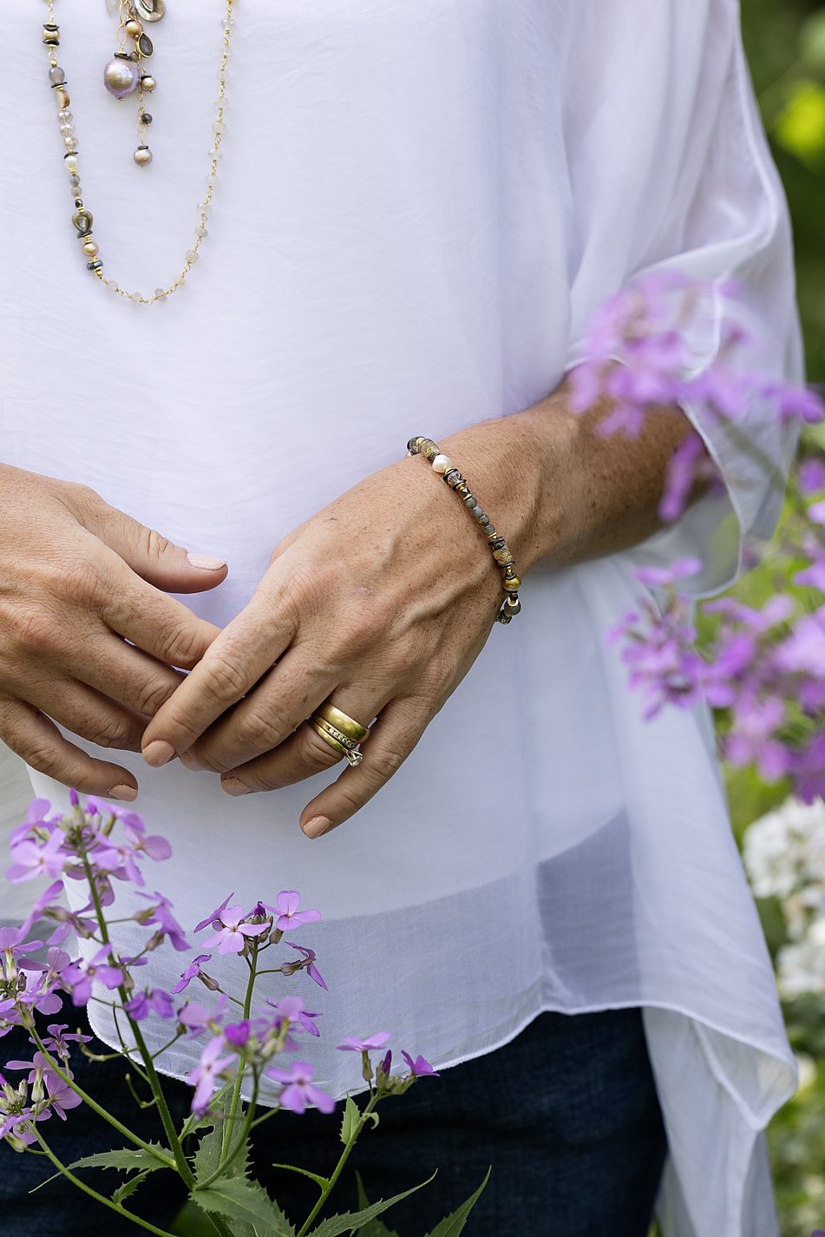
Depth-wise, which is further back, the green stem at [142, 1047] or the beaded bracelet at [476, 514]?
the beaded bracelet
how long is the beaded bracelet at [476, 514] actually, not in the image
Answer in centimetres.
6.7 cm
For the log: distance between the green stem at [142, 1047] and the beaded bracelet at [476, 514]? Answer in centimetres.
22.5 cm
